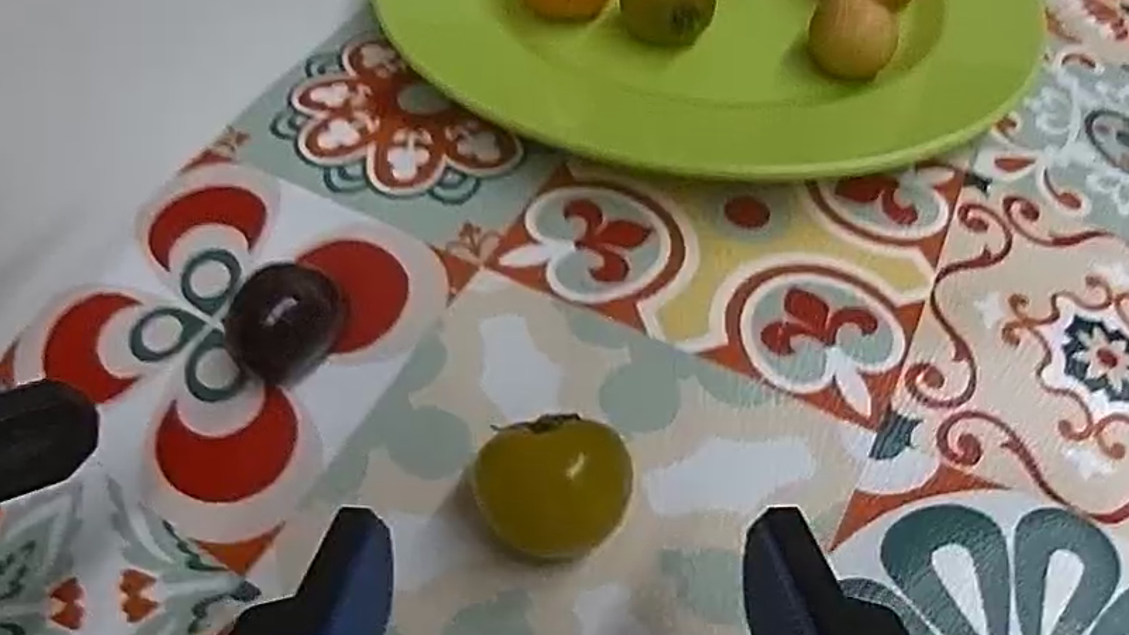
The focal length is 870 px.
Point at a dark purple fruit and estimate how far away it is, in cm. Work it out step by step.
Pixel: (285, 317)
Edges: (251, 372), (316, 270)
Size in pixels = sqrt((316 - 251)**2 + (372 - 270)**2) = 121 px
Actual size ~ 2.6 cm
Depth = focal length * actual size / size in pixels = 870 * 2.6 / 121 = 18.7 cm
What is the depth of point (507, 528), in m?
0.151
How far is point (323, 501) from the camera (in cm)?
17.1
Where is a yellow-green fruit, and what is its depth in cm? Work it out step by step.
Pixel: (551, 482)
Edges: (480, 509), (630, 466)
Size in pixels = sqrt((630 - 480)**2 + (509 - 466)**2) = 156 px
Actual size ~ 2.8 cm
Depth = focal length * actual size / size in pixels = 870 * 2.8 / 156 = 15.6 cm
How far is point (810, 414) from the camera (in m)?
0.179
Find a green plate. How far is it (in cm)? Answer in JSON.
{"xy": [731, 107], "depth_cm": 23.2}
